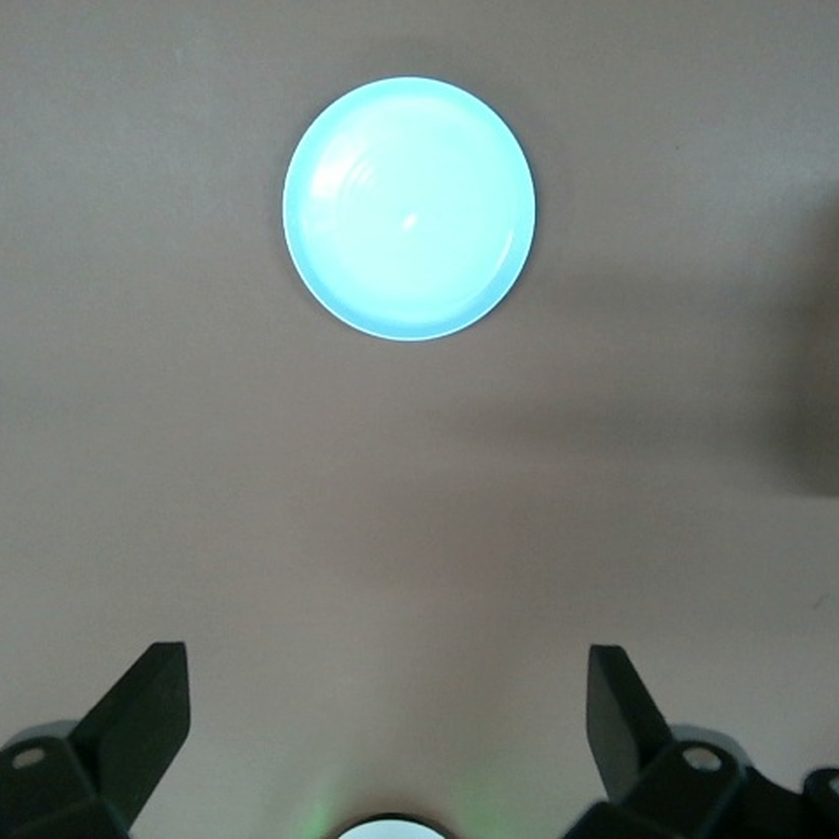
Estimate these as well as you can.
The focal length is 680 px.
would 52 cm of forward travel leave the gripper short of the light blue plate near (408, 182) no
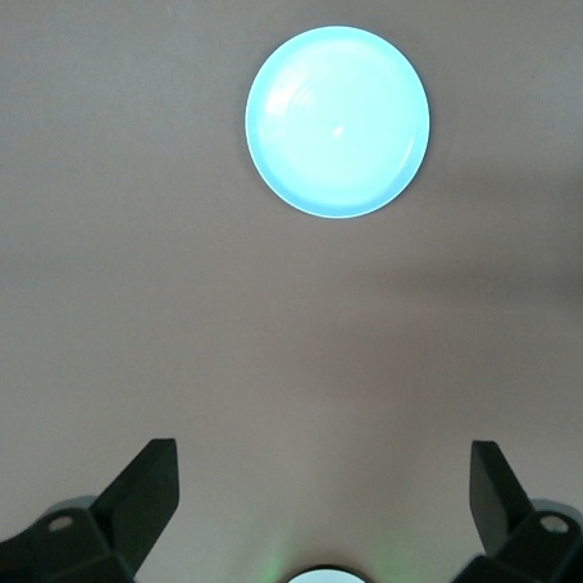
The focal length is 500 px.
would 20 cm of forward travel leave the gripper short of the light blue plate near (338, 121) yes
